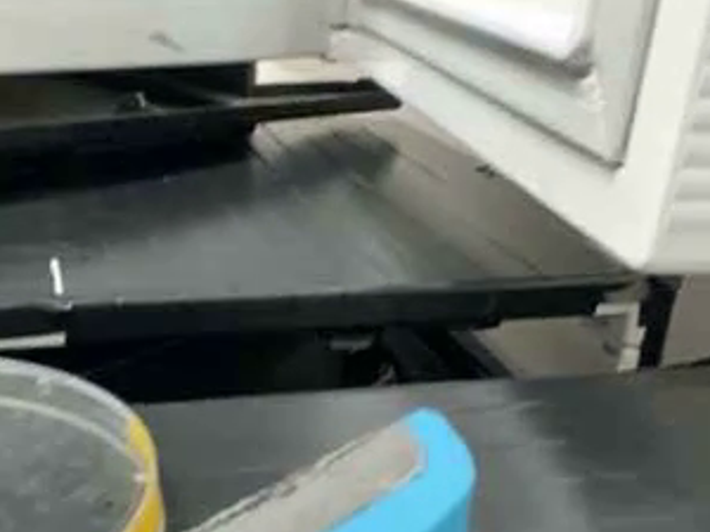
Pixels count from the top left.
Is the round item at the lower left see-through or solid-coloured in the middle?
It is see-through in the middle.

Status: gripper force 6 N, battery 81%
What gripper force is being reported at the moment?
6 N

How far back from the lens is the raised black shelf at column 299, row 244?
35.7 cm

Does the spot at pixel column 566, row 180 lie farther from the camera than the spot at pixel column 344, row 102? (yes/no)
no

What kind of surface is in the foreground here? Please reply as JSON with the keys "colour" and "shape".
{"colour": "dark grey", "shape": "flat"}

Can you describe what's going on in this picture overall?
The view looks across dark, flat surfaces at different levels, with white and light grey panels or casings above them. In the foreground there is part of a clear round item with a yellow edge, and a bright blue and grey object pokes in from the bottom. The image is somewhat blurry.

